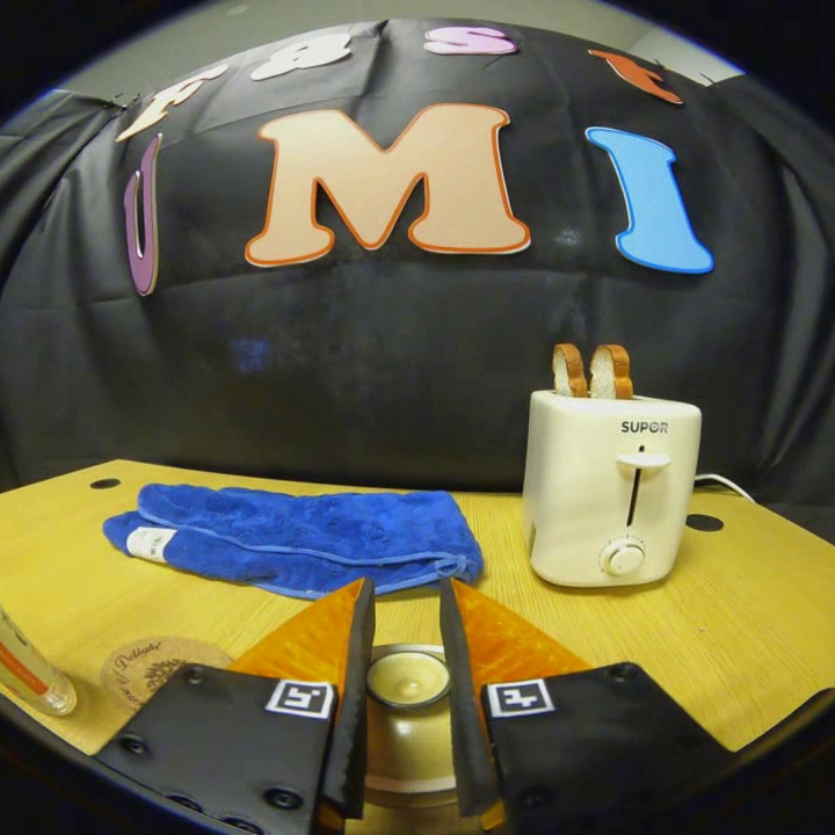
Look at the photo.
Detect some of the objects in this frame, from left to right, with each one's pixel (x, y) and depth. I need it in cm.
1. purple letter u: [144, 260], 41.7 cm
2. blue oven mitt: [290, 545], 29.4 cm
3. orange letter m: [452, 149], 35.8 cm
4. bread slice: [567, 365], 30.5 cm
5. white toaster: [608, 486], 22.8 cm
6. bread slice: [610, 364], 31.0 cm

